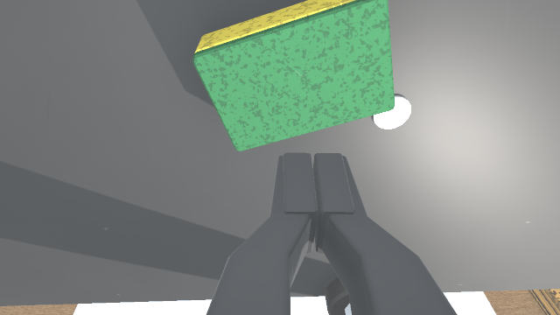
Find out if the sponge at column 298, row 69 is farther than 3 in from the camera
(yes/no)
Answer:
Yes.
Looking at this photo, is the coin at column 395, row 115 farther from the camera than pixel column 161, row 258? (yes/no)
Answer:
No.
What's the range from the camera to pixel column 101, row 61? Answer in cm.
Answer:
About 17.1 cm.
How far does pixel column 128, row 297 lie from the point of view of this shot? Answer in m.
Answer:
About 0.326 m.
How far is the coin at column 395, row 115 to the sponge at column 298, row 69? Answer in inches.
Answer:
About 3.4 in.
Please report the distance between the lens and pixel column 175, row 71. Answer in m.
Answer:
About 0.176 m.
